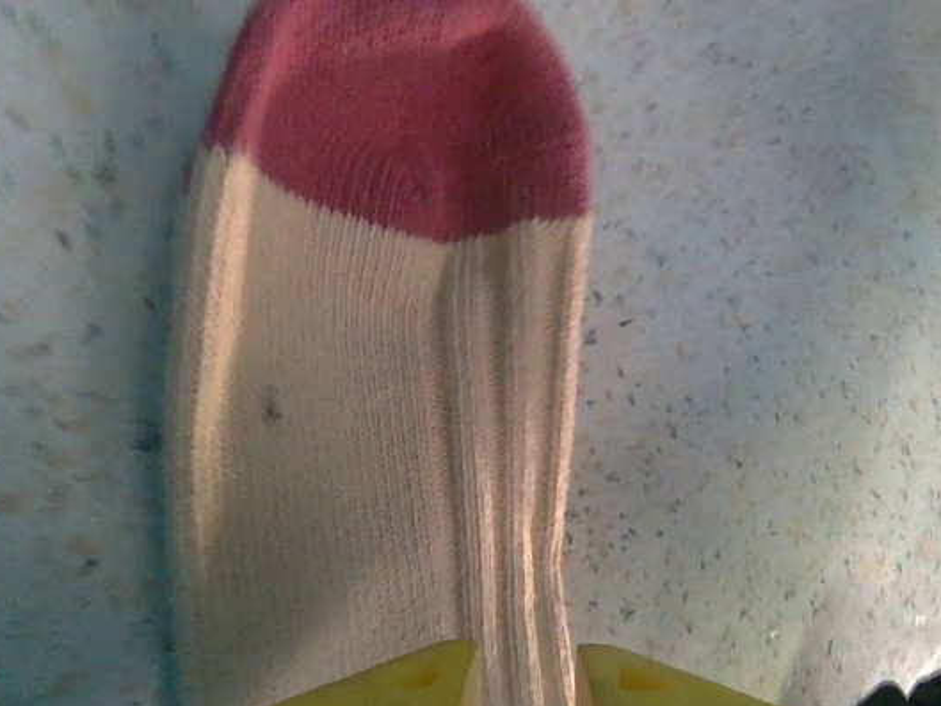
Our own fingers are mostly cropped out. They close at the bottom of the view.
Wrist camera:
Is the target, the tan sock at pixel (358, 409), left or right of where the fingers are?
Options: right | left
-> left
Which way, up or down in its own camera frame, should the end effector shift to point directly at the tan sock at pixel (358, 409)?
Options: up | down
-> up
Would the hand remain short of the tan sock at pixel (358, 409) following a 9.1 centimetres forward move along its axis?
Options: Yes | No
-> No
